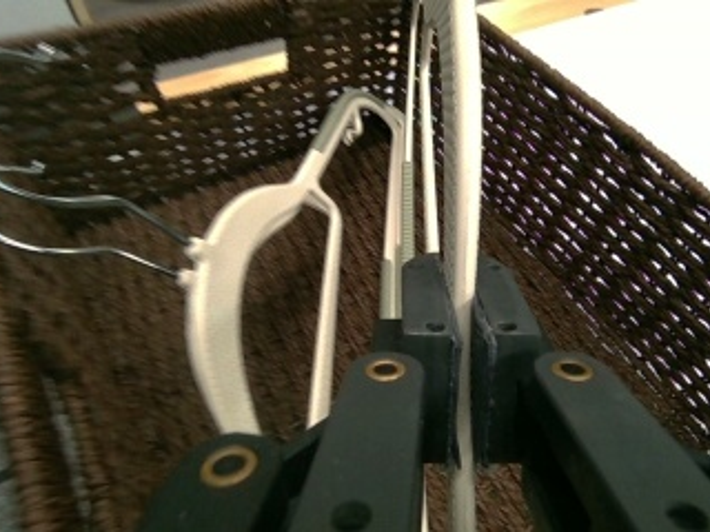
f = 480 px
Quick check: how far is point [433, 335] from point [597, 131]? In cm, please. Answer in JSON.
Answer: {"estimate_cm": 20.6}
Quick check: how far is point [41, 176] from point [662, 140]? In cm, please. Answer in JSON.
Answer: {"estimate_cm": 47.8}
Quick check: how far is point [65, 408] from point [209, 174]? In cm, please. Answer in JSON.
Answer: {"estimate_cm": 19.7}
